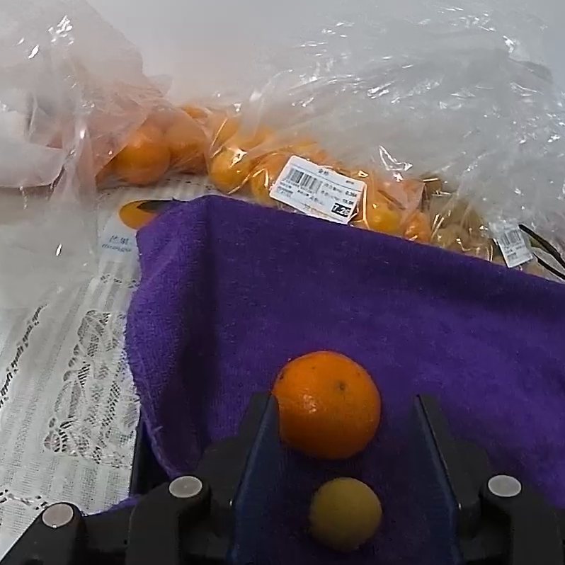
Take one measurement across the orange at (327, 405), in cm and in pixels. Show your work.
Real size ≈ 4.1 cm
Opposite edges: (317, 351), (338, 459)
Apparent size = √((338 - 317)² + (459 - 351)²) = 110 px
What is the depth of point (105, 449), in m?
0.135
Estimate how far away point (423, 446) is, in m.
0.099
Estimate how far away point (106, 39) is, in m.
0.183
